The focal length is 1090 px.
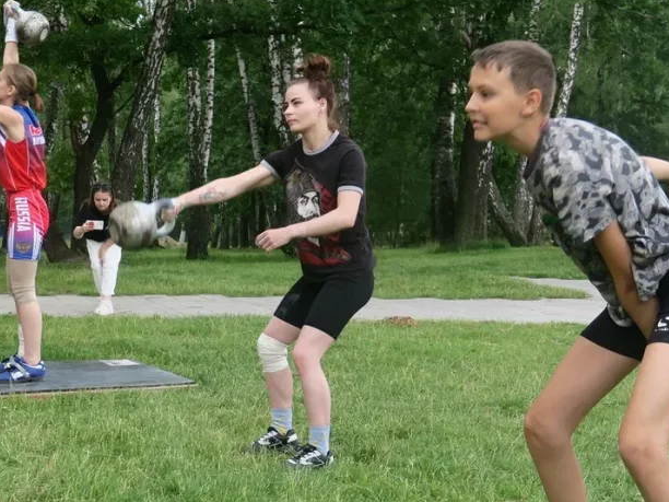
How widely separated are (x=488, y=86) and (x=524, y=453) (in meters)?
2.92

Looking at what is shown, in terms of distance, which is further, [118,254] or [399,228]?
[399,228]

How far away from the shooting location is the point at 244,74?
33370 mm

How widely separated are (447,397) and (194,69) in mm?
20868

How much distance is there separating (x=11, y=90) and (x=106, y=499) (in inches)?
144

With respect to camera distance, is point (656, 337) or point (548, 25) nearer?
point (656, 337)

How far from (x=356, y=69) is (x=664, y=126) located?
18.1 metres

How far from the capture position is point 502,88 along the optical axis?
3.37m

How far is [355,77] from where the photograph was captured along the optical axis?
3734 cm

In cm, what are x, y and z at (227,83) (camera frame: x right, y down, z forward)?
(-393, -616, 4017)

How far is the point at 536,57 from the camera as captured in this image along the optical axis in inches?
134

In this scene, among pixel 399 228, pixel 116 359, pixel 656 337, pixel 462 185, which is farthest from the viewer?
pixel 399 228

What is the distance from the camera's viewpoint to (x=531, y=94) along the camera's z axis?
3370 mm

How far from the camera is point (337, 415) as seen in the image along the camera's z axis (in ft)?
22.5

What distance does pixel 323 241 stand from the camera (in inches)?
225

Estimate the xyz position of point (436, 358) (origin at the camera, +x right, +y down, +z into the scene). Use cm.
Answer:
(90, 94, 952)

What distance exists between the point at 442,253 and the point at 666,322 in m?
25.1

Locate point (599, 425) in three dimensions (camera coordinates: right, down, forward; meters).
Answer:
(1.61, 1.06, 6.58)

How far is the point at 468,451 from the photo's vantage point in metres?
5.78

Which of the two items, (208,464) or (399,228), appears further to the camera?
(399,228)

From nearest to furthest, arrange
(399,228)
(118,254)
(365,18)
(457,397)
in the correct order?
(457,397) → (118,254) → (365,18) → (399,228)

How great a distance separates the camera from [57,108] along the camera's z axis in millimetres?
34607

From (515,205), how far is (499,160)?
655cm
